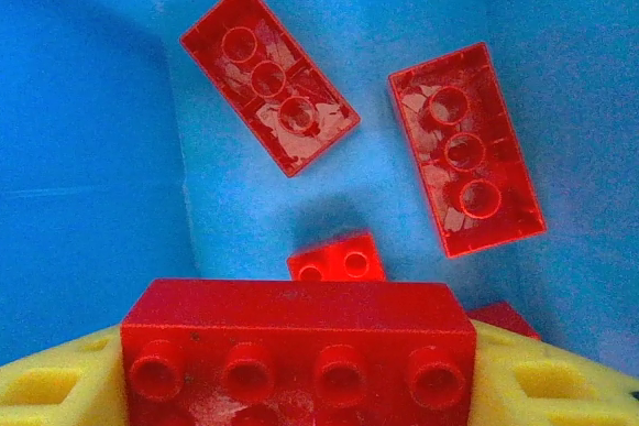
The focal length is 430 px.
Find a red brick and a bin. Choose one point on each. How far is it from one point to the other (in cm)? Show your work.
Red brick: at (293, 303), depth ≈ 7.9 cm
Bin: at (45, 140), depth ≈ 10.8 cm
Offset across the image ≈ 7.1 cm
Depth offset = 10.8 - 7.9 = 2.9 cm
Straight-line distance = √(offset across the image² + depth offset²) = √(7.1² + 2.9²) = 7.7 cm
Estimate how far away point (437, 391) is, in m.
0.071
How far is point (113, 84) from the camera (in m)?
0.142
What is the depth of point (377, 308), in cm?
7.7
